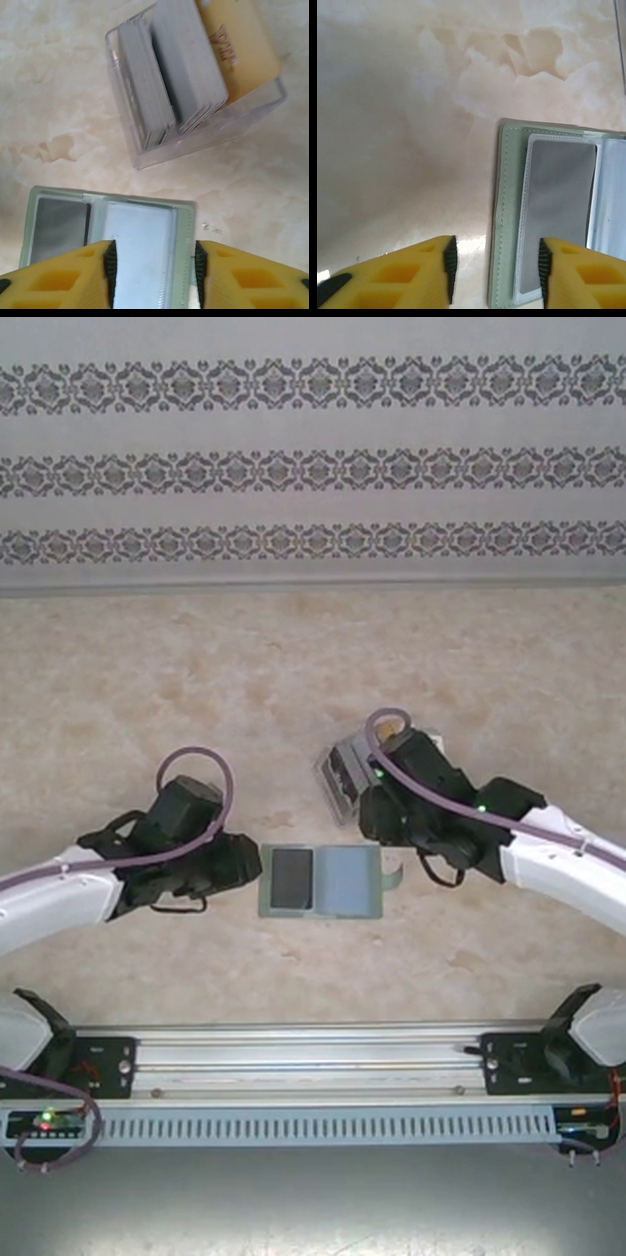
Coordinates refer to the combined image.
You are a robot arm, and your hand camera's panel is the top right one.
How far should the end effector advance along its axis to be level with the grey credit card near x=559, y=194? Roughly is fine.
61 mm.
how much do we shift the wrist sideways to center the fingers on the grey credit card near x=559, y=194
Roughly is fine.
Right by 38 mm.
